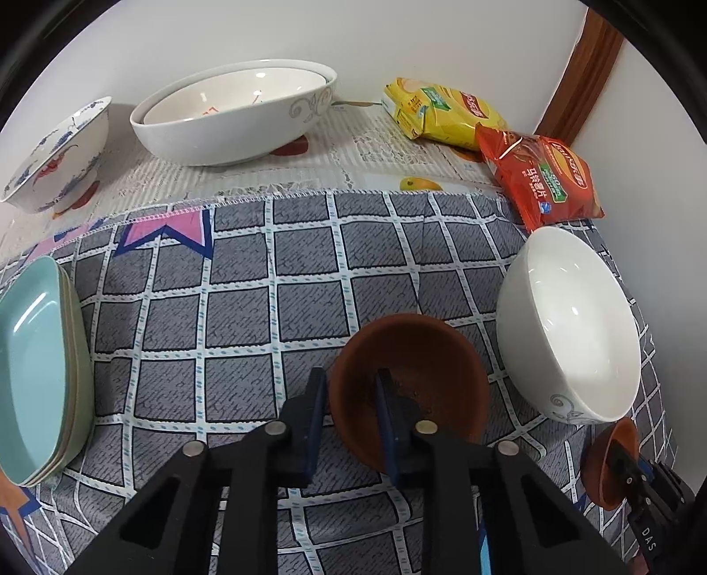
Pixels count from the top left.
Of the point at x=388, y=382 and the point at x=573, y=327, which sits deeper in the scene? Use a full sentence.
Answer: Comparing how far the point at x=388, y=382 and the point at x=573, y=327 are from the camera, the farther is the point at x=573, y=327.
distance from camera to the point at x=287, y=522? Use a full sentence.
Answer: In this image, the depth of the point at x=287, y=522 is roughly 9.1 centimeters.
What is the depth value of the point at x=277, y=388? Use a full sentence.
Answer: In camera coordinates, the point at x=277, y=388 has a depth of 12.6 centimeters.
Quick one: depth of the point at x=565, y=252? Use a full sentence.
Answer: From the lens, the point at x=565, y=252 is about 13.8 centimeters away.
Depth check: is the point at x=256, y=389 in front of the point at x=479, y=204 from the camera's point of view?
Answer: yes
How long would a straight line from the point at x=277, y=388 to the point at x=287, y=522 be? Use a full sentence.
Answer: distance from the point at x=277, y=388 to the point at x=287, y=522 is roughly 6.6 centimeters
From the point at x=256, y=389, how far is the point at x=388, y=382? Use a full sentence.
Answer: Going straight from the point at x=256, y=389 to the point at x=388, y=382 covers 6.6 centimeters.
